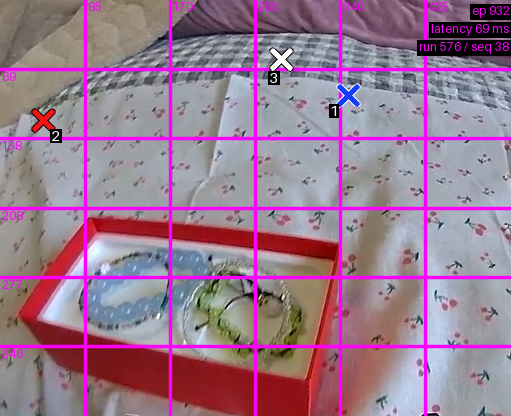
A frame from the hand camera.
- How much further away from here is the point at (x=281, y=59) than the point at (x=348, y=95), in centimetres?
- 6.6cm.
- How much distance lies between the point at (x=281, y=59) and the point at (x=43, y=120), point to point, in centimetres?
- 32.1cm.
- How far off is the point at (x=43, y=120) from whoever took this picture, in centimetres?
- 49.2cm.
